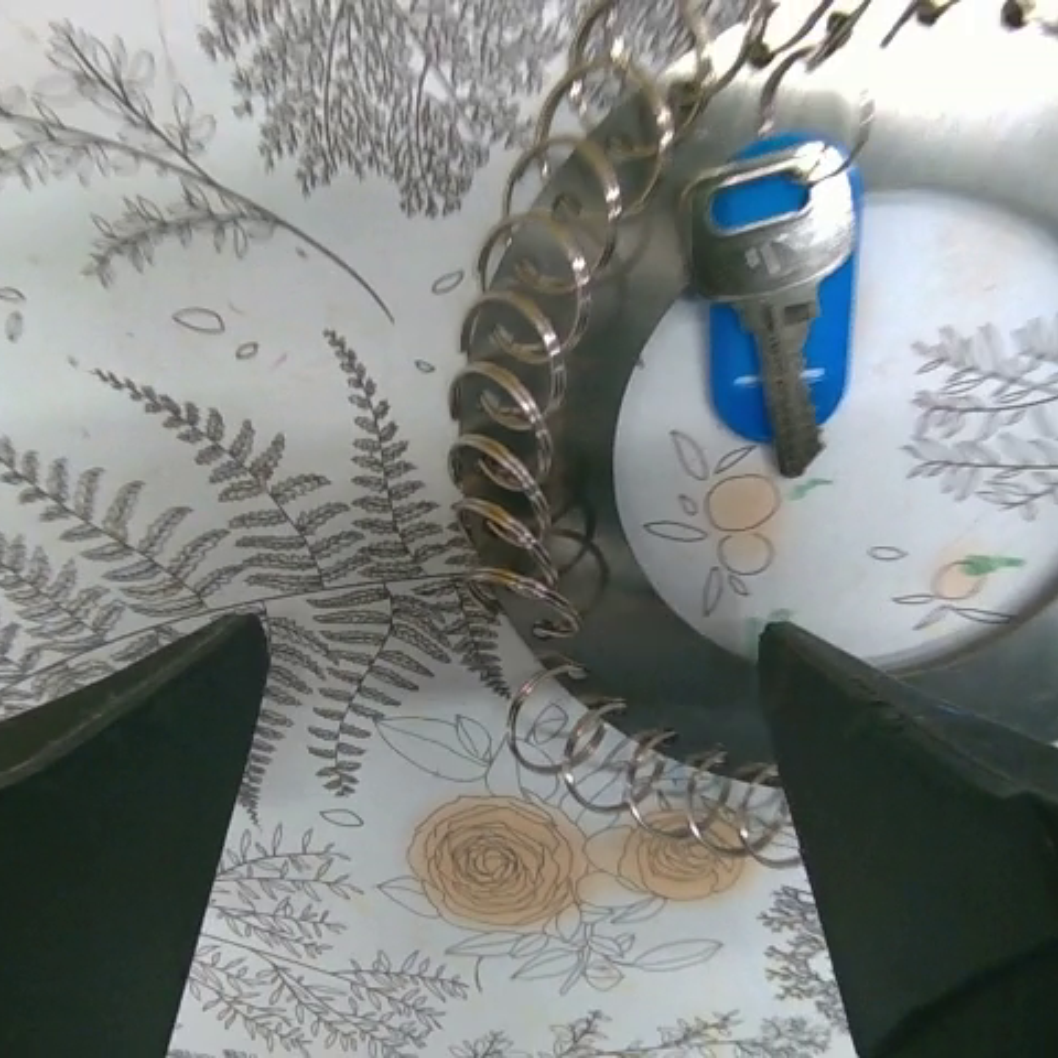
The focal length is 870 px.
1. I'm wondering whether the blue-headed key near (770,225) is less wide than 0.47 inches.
no
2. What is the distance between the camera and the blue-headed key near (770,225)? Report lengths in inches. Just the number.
5.0
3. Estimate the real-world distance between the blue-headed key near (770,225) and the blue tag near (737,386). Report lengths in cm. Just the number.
2.6
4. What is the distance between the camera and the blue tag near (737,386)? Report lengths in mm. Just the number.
142
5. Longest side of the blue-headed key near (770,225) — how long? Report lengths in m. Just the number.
0.047
